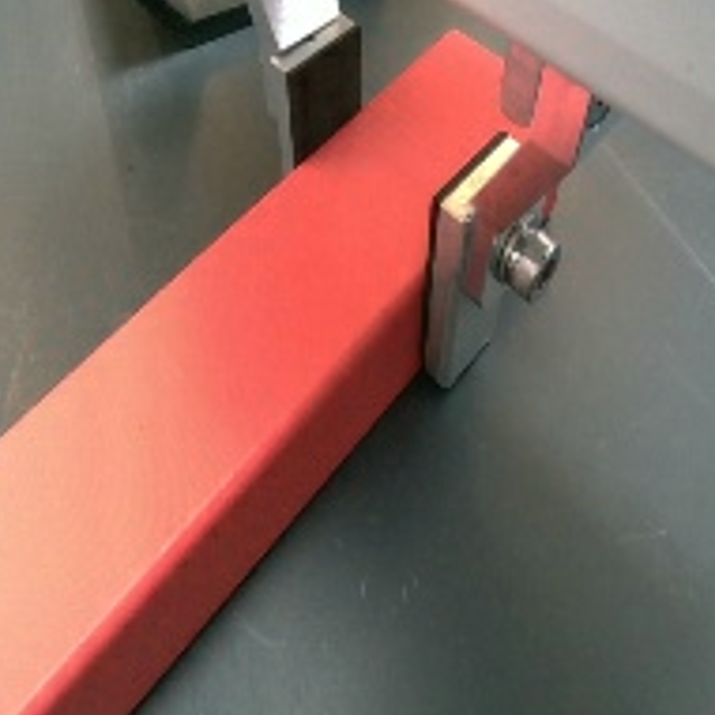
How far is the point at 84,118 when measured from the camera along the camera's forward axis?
0.196 m

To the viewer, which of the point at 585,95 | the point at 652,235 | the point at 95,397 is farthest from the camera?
the point at 652,235

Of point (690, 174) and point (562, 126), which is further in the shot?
point (690, 174)

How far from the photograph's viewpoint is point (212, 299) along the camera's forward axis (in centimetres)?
13.3

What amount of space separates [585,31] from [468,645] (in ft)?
0.272

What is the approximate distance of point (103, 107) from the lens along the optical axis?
0.198 meters

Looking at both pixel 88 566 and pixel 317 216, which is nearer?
pixel 88 566

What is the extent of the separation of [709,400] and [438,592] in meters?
0.072

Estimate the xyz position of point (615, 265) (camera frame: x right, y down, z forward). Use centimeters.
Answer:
(6.7, -1.8, 15.4)

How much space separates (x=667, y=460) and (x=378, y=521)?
6.4 centimetres

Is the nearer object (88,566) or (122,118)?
(88,566)

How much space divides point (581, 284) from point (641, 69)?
9.2 centimetres

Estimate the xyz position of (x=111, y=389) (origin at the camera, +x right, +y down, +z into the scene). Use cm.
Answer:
(-5.2, 0.5, 12.4)

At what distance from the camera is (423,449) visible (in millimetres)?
132

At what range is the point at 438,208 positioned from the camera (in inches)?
4.73

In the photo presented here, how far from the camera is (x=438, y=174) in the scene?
0.147 meters

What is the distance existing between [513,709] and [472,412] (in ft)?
0.162

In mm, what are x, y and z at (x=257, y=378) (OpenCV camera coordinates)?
(-21, 3, 123)

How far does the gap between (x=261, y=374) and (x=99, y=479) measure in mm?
35

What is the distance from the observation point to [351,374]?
5.03 inches

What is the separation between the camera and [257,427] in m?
0.118

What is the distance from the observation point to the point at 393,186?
14.6cm

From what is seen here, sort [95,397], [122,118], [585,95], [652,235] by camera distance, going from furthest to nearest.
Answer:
[122,118], [652,235], [95,397], [585,95]
